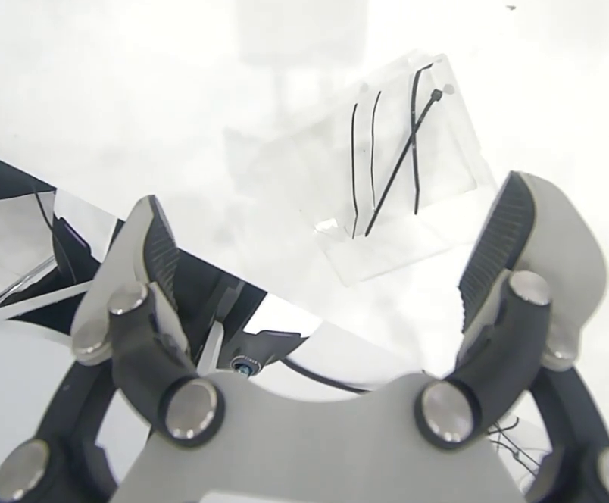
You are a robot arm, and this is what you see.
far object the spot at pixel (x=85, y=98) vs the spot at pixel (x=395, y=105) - the spot at pixel (x=85, y=98)
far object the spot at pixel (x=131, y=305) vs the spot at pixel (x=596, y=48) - the spot at pixel (x=596, y=48)
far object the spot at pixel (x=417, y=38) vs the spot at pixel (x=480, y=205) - the spot at pixel (x=480, y=205)
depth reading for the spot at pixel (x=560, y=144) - 163 mm
